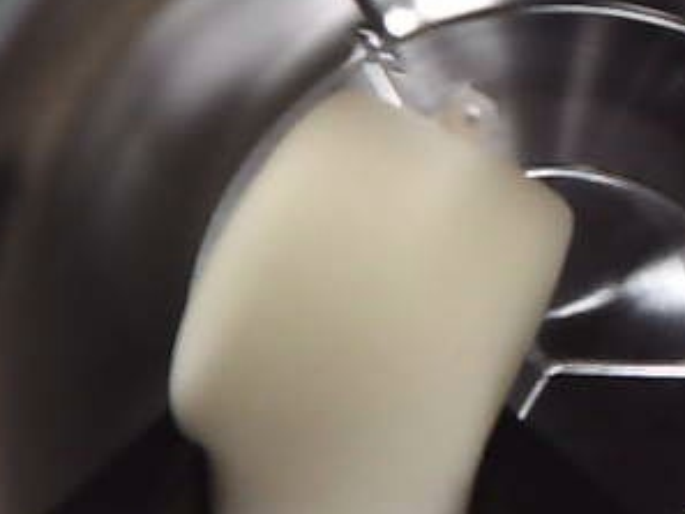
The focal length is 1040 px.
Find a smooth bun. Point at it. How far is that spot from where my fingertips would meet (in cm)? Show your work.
Where the fingertips would meet: pixel (340, 417), depth ~ 12.3 cm
Smooth bun: pixel (363, 381), depth ~ 9.5 cm
Forward = object depth - fingertip depth = 9.5 - 12.3 = -2.8 cm
Right of the fingertips ~ 0.2 cm
Down from the fingertips ~ -1.0 cm
Total distance = sqrt(forward**2 + right**2 + down**2) = sqrt((-2.8)**2 + 0.2**2 + (-1.0)**2) = 3.0 cm
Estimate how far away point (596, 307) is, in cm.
17.9
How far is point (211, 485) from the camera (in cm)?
9.9
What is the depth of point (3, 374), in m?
0.150
